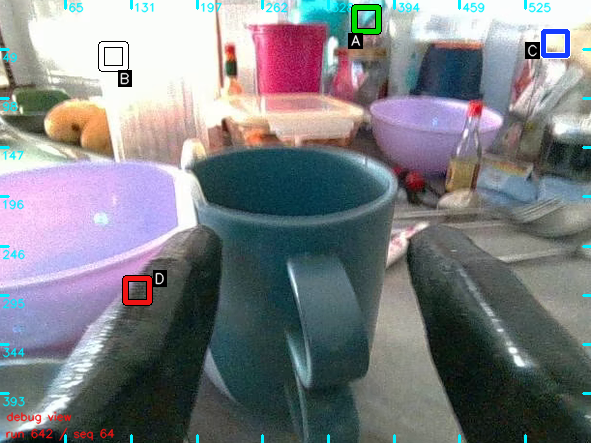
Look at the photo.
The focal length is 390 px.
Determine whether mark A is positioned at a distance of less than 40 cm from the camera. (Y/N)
N
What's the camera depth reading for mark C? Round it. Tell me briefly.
Mark C lies at roughly 40 cm from the camera.
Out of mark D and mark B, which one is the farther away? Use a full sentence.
Out of mark D and mark B, the one further from the camera is mark B.
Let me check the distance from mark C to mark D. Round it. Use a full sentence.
The 3D distance between mark C and mark D comes to 49 cm.
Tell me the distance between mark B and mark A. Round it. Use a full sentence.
Mark A lies at a distance from mark B of about 36 cm.
